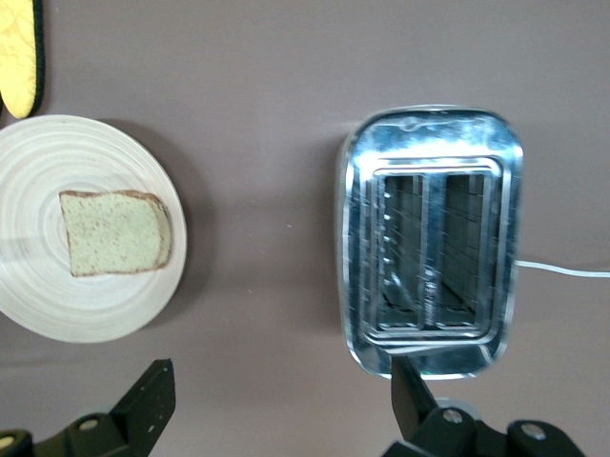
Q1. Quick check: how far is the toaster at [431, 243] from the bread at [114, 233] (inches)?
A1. 15.5

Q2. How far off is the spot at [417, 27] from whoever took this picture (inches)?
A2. 18.0

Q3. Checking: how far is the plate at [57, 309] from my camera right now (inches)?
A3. 20.6

